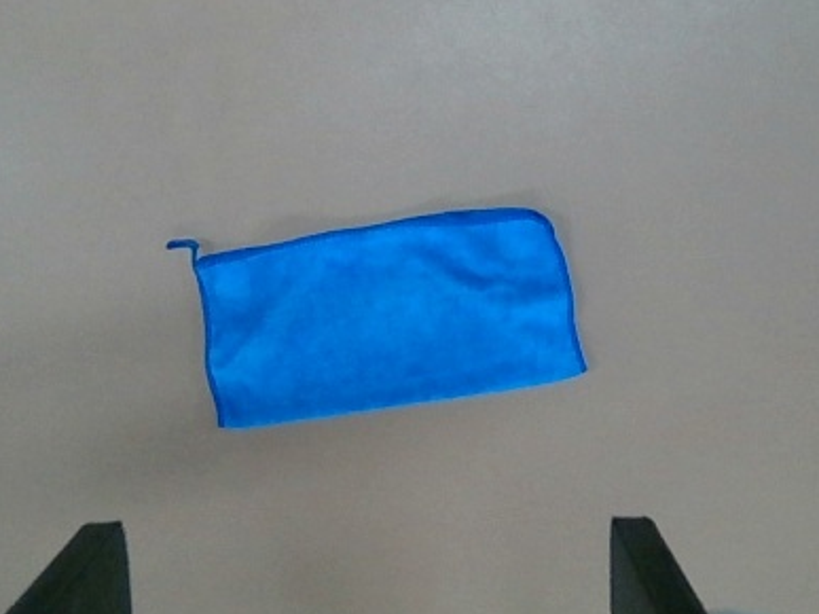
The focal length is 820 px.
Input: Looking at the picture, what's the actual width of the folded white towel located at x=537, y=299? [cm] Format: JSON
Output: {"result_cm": null}
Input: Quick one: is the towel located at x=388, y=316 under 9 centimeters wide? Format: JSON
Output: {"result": false}
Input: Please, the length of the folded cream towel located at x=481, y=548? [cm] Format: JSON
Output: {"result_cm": null}
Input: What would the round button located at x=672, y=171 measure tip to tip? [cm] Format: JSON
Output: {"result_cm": null}
